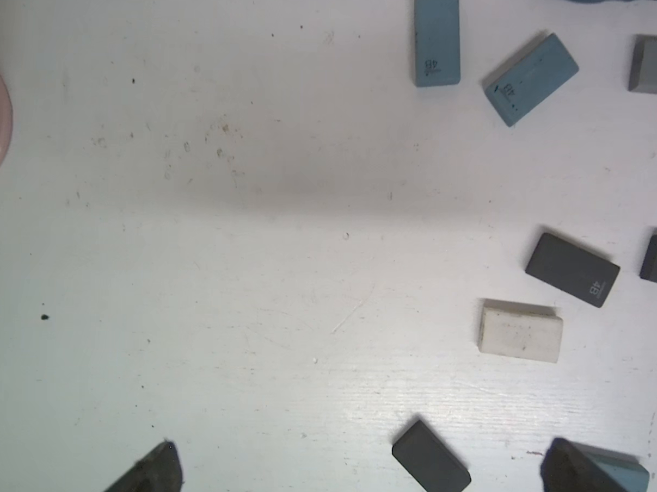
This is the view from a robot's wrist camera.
required lateral move for the black eraser located at (563, 265): right
axial distance tip to the black eraser located at (563, 265) (meters): 0.122
